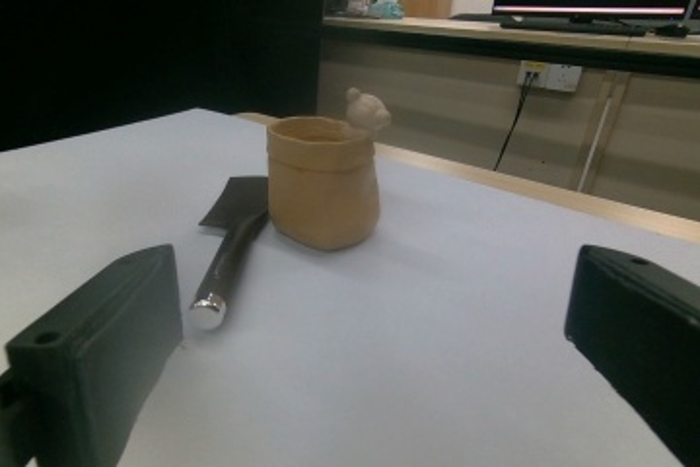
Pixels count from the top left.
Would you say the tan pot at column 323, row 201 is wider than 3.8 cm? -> yep
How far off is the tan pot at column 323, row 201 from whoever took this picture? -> The camera is 11.2 in from the tan pot at column 323, row 201.
